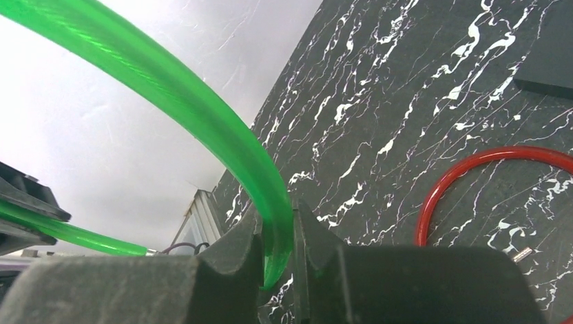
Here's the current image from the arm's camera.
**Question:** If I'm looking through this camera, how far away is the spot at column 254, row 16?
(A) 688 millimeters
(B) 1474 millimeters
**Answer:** A

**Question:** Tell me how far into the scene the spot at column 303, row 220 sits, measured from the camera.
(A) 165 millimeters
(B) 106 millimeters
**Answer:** B

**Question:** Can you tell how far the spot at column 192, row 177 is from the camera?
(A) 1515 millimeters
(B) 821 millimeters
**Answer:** B

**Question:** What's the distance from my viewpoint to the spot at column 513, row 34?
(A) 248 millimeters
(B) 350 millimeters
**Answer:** B

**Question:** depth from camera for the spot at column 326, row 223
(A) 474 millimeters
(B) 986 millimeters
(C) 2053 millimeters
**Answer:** A

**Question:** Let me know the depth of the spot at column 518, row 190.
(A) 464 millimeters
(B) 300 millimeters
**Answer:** B

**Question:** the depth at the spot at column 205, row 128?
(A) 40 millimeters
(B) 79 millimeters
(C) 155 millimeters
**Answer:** B

